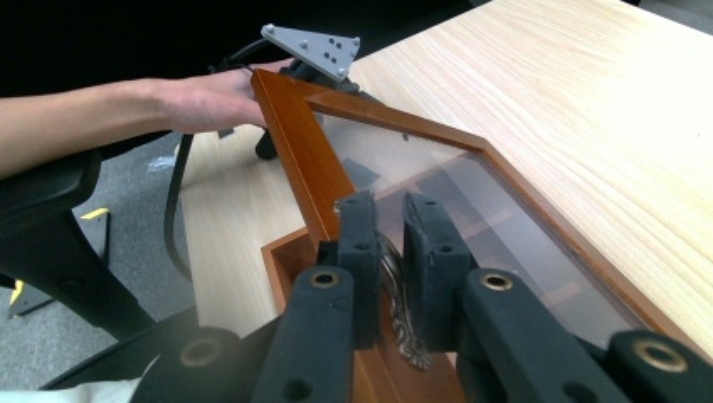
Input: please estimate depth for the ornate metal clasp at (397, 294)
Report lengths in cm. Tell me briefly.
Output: The ornate metal clasp at (397, 294) sits 10 cm from the camera.
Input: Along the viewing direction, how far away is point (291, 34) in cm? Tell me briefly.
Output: Looking through the camera, point (291, 34) is about 29 cm away.
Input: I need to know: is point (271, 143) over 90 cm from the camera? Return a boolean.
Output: false
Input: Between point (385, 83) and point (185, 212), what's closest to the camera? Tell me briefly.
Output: Measured from the camera, the closer of point (385, 83) and point (185, 212) is point (185, 212).
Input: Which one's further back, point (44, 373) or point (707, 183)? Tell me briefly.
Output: From the camera's viewpoint, the farther of point (44, 373) and point (707, 183) is point (44, 373).
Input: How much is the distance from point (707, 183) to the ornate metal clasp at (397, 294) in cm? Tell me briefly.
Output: As the crow flies, point (707, 183) to the ornate metal clasp at (397, 294) is 34 cm.
